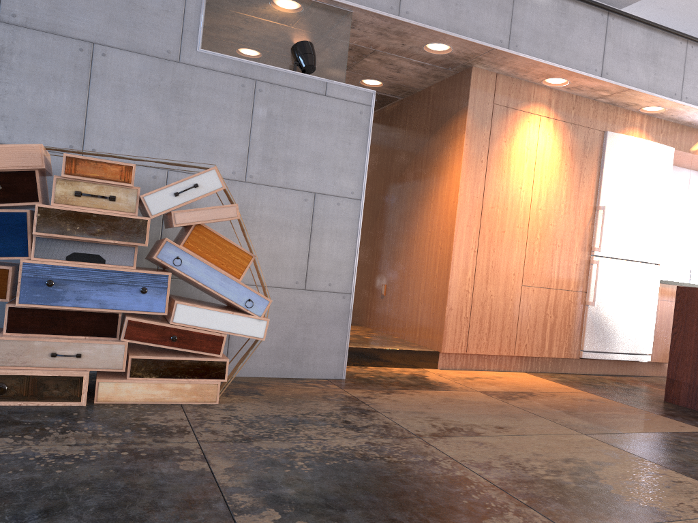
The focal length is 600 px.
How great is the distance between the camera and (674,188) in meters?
7.20

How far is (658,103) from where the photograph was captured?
583 centimetres

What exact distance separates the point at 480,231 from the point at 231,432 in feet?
10.8

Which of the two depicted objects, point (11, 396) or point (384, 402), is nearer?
point (11, 396)

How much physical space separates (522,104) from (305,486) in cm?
439

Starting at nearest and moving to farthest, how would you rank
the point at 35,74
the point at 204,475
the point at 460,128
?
the point at 204,475
the point at 35,74
the point at 460,128

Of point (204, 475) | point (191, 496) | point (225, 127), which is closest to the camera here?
point (191, 496)

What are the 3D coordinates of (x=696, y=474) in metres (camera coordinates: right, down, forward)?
(1.58, 0.98, 2.95)

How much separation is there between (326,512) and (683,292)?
13.1 ft

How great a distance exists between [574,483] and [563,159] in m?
3.88

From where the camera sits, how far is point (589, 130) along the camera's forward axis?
5.92 metres

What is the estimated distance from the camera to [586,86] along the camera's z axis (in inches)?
219

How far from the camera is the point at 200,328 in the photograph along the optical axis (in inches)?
130

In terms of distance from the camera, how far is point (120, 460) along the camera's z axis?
2318mm

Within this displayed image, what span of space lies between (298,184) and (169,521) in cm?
278

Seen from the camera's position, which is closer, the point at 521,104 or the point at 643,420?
the point at 643,420

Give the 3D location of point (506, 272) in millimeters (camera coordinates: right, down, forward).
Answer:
(1220, -18, 5603)

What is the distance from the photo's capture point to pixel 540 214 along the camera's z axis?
5731mm

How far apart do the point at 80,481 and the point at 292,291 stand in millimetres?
2305

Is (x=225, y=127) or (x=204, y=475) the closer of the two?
(x=204, y=475)

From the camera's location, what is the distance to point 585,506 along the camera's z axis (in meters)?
2.35

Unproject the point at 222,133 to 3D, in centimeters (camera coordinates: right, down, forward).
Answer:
(-101, -94, 402)

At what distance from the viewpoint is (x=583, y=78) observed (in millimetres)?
5358
